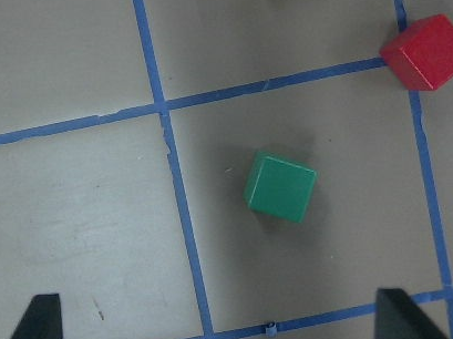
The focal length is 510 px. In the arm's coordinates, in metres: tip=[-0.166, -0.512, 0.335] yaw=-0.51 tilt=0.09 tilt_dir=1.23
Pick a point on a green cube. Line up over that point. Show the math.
Green cube: at (278, 187)
Spot straight below the gripper: (195, 167)
Error right in the picture ~ 0.072 m
Error up in the picture ~ -0.014 m
Picture right, in the arm's axes = (cos(yaw), sin(yaw)) = (cos(-0.51), sin(-0.51)) = (0.873, -0.488)
Picture up, in the arm's axes = (-sin(yaw), cos(yaw)) = (0.488, 0.873)
Move = error right * picture right + error up * picture up = 0.072 * (0.873, -0.488) + (-0.014) * (0.488, 0.873) = (0.056, -0.047) m
Goal = tip + move = (-0.166, -0.512) + (0.056, -0.047) = (-0.110, -0.559) m
Distance to move = sqrt(0.056**2 + (-0.047)**2) = 0.073 m
Lined up before the move (within 0.02 m)? 0.073 >= 0.02, so no
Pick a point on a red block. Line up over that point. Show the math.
Red block: at (431, 50)
Spot straight below the gripper: (195, 167)
Error right in the picture ~ 0.204 m
Error up in the picture ~ 0.104 m
Picture right, in the arm's axes = (cos(yaw), sin(yaw)) = (cos(-0.51), sin(-0.51)) = (0.873, -0.488)
Picture up, in the arm's axes = (-sin(yaw), cos(yaw)) = (0.488, 0.873)
Move = error right * picture right + error up * picture up = 0.204 * (0.873, -0.488) + 0.104 * (0.488, 0.873) = (0.229, -0.009) m
Goal = tip + move = (-0.166, -0.512) + (0.229, -0.009) = (0.063, -0.521) m
Distance to move = sqrt(0.229**2 + (-0.009)**2) = 0.229 m
Lined up before the move (within 0.02 m)? 0.229 >= 0.02, so no
